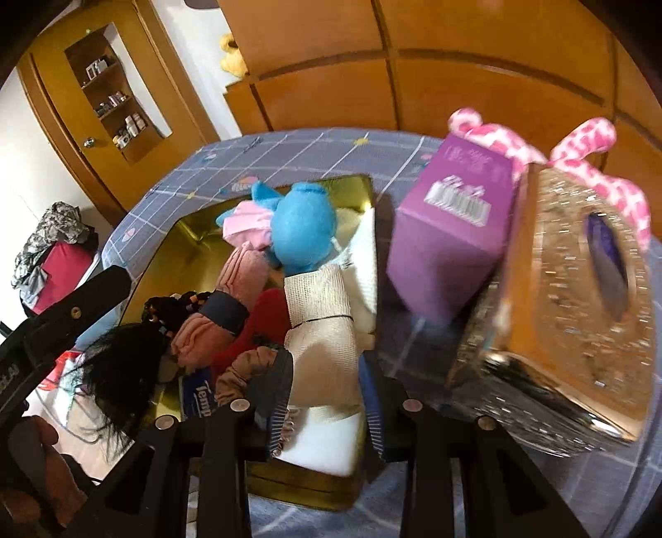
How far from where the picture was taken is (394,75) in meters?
0.321

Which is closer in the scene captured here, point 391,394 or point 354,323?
point 391,394

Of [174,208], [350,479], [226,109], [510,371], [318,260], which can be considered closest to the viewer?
[510,371]

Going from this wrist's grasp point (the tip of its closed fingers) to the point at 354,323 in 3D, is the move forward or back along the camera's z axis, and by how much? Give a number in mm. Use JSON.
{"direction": "forward", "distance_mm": 48}

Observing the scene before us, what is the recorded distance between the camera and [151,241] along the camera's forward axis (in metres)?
0.424

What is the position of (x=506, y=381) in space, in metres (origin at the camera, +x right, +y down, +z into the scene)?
(0.069, 0.036, 0.074)

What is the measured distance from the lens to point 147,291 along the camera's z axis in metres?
0.267

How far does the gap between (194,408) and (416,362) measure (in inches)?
6.99

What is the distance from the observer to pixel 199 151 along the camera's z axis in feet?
2.357

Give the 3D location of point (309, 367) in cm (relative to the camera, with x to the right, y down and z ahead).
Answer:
(-0.9, 4.5, 14.2)

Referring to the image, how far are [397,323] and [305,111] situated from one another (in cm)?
55.7

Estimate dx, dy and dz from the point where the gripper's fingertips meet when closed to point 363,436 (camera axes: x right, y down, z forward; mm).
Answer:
(23, 57, 10)

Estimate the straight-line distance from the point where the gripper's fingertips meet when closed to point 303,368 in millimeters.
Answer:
22

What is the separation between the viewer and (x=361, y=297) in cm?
19.3

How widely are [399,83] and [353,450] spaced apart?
519 millimetres

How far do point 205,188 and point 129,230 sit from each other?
27.2 cm

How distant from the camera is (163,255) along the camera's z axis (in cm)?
29.5

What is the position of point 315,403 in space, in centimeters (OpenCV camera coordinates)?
(-0.5, 6.0, 12.4)

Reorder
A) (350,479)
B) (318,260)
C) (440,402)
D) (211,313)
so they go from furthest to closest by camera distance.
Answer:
(318,260) > (211,313) > (440,402) > (350,479)

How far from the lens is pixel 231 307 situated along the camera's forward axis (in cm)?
20.5

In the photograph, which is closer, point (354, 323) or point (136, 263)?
point (354, 323)

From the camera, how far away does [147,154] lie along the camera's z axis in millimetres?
1253

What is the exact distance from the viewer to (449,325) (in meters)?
0.187

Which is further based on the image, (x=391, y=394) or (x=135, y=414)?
(x=135, y=414)

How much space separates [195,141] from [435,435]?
2.118m

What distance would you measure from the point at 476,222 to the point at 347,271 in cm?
11.7

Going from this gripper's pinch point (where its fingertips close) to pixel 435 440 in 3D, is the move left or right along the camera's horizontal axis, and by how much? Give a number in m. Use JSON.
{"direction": "right", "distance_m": 0.031}
